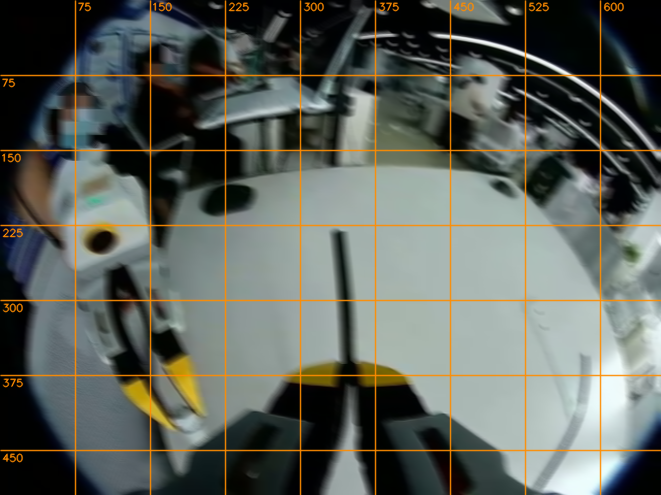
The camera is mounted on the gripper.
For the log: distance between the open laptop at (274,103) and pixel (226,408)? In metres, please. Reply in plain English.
The distance separating the open laptop at (274,103) and pixel (226,408) is roughly 0.501m.
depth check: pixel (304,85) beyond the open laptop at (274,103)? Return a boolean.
true
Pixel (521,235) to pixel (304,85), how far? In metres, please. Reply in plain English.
The vector from pixel (521,235) to pixel (304,85) has a length of 0.688m.
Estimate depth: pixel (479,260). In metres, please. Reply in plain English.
In camera coordinates, pixel (479,260) has a depth of 0.348m.
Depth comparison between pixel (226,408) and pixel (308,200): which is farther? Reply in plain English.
Given pixel (226,408) and pixel (308,200), the farther one from the lens is pixel (308,200).
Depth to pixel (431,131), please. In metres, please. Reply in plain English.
From where the picture was taken, pixel (431,131) is about 3.135m away.
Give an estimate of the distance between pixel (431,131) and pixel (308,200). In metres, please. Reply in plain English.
A straight line from pixel (431,131) to pixel (308,200) would be 3.823m long.
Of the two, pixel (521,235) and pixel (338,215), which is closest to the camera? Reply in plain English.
The nearer to the camera, of pixel (521,235) and pixel (338,215), is pixel (338,215).
